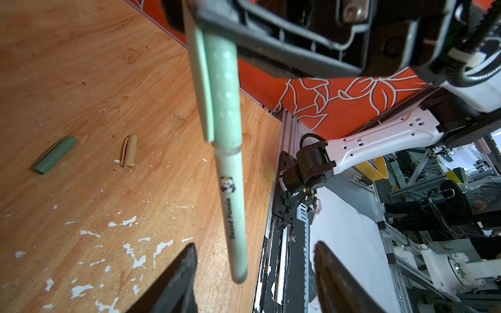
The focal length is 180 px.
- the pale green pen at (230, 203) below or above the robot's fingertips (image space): above
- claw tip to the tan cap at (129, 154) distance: 292 millimetres
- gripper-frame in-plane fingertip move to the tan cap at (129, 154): left by 207 millimetres, down by 50 millimetres
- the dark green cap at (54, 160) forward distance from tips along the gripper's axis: 151 millimetres
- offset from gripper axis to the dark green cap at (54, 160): left by 272 millimetres, down by 31 millimetres
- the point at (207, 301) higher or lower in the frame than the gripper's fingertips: lower
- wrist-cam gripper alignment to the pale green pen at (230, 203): left by 10 millimetres, up by 32 millimetres
